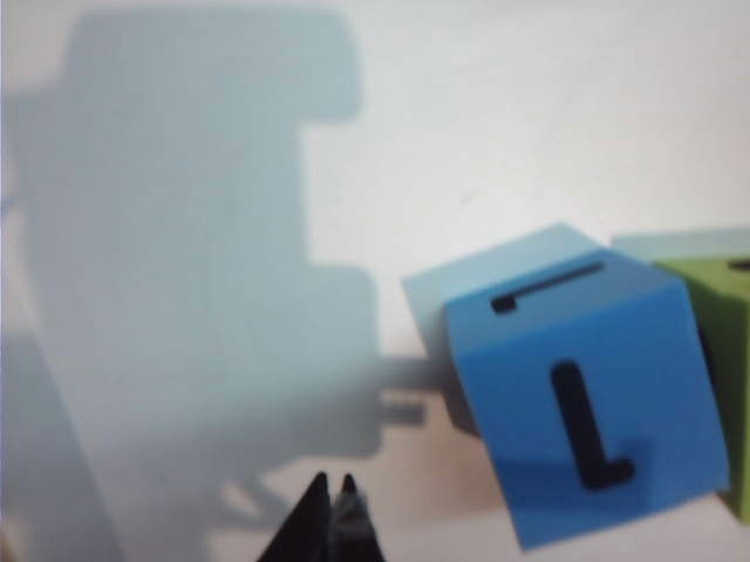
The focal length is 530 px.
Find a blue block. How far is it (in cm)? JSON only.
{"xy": [577, 354], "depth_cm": 11.4}
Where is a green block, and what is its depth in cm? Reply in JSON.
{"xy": [717, 281], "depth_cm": 13.2}
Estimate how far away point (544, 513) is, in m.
0.123
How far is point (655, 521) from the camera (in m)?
0.176
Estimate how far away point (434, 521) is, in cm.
18.2
